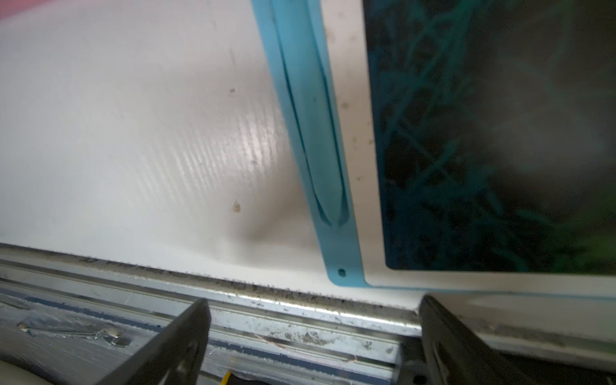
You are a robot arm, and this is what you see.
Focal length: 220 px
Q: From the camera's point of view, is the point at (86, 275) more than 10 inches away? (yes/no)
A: No.
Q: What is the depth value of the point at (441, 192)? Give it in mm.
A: The point at (441, 192) sits about 67 millimeters away.
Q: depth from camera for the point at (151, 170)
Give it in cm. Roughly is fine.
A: About 9 centimeters.
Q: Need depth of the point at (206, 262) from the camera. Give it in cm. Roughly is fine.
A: I'd say 11 centimeters.
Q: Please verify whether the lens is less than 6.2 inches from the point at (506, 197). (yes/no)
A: Yes.
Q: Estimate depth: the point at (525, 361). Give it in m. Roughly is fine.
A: Depth: 0.10 meters.
